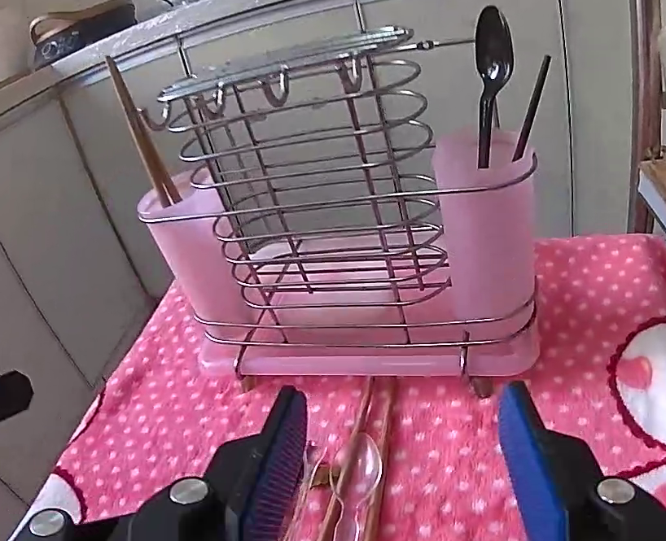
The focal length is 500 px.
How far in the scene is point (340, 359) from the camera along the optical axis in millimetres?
360

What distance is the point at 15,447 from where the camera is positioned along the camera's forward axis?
0.869m

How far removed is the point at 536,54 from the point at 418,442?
2.799ft

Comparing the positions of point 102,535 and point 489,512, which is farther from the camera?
point 489,512

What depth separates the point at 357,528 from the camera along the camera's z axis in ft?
0.909

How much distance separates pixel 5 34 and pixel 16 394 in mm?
1357

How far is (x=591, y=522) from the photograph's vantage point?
0.218ft

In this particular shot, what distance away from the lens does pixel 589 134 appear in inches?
37.37

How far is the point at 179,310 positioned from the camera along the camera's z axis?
0.514 m

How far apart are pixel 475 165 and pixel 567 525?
22.2cm

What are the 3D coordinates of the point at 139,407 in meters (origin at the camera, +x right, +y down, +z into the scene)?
(-0.177, 0.122, 0.420)

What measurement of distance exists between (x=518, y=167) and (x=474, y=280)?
0.079 metres

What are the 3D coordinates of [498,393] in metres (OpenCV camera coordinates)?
(0.116, 0.088, 0.336)

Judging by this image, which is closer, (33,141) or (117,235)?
(33,141)

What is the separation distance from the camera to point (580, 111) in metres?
0.925

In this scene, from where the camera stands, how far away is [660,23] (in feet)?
1.343

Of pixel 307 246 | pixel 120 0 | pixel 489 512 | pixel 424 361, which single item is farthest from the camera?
pixel 120 0
